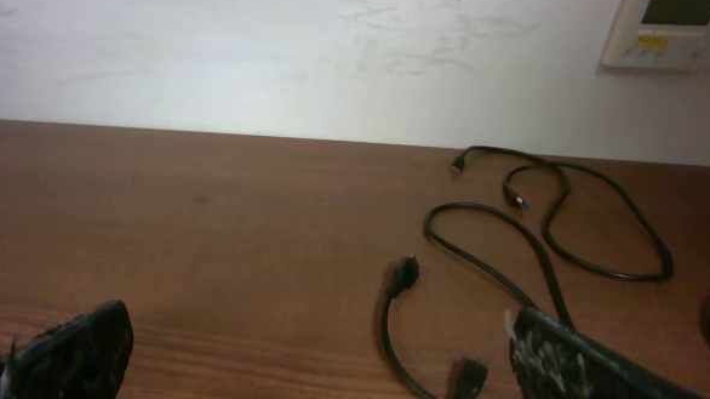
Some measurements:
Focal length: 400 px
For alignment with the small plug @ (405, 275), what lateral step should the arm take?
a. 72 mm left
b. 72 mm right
b
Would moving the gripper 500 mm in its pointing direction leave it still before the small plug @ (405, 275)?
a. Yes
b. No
b
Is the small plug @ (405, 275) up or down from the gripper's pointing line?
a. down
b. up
a
